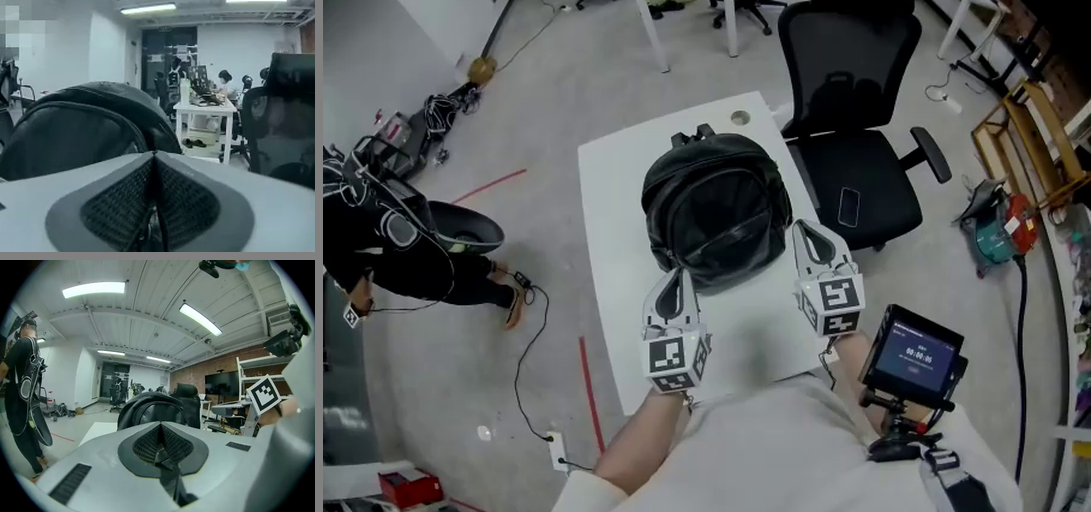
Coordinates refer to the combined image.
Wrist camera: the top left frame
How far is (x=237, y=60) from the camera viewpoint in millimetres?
3726

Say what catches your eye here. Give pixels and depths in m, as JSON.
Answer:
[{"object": "office chair", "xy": [307, 115], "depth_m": 0.521}, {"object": "bag", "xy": [77, 123], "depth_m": 0.243}]

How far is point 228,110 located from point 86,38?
2883 mm

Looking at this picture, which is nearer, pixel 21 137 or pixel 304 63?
pixel 21 137

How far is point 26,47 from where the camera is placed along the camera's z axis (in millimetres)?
3283

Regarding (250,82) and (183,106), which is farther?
(250,82)

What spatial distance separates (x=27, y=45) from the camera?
3257 mm

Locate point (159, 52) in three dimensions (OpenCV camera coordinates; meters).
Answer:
(0.046, -1.916, 4.177)

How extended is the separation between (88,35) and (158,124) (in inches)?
132.27

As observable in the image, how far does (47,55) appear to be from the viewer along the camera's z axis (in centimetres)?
315.0

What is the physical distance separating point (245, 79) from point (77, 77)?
3.245 meters

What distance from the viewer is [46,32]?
3.037 metres

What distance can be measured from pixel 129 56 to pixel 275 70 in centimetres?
423.4

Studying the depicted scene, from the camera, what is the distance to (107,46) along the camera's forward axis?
3.386 m

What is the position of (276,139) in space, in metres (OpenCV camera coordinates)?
(0.429, 0.074, 0.571)

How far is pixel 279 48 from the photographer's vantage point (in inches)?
132.08

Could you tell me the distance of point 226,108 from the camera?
1.625 meters

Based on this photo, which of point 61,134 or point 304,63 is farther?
point 304,63
